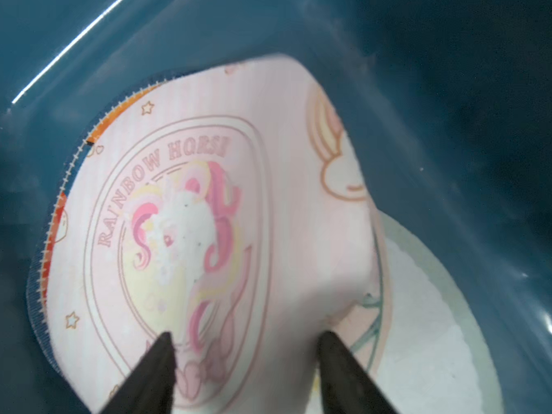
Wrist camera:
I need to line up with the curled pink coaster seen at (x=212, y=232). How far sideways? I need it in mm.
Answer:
left by 17
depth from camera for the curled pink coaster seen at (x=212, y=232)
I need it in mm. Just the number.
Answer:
125
